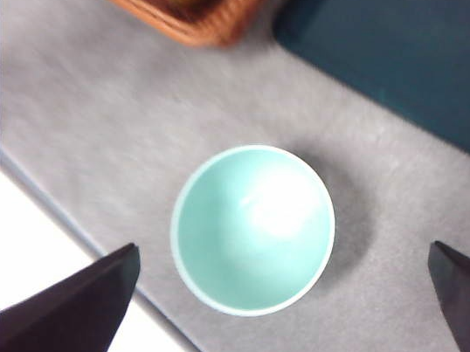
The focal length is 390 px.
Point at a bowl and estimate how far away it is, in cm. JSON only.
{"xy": [252, 230], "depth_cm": 32.9}
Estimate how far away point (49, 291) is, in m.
0.091
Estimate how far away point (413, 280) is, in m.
0.295
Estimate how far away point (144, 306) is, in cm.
34.2
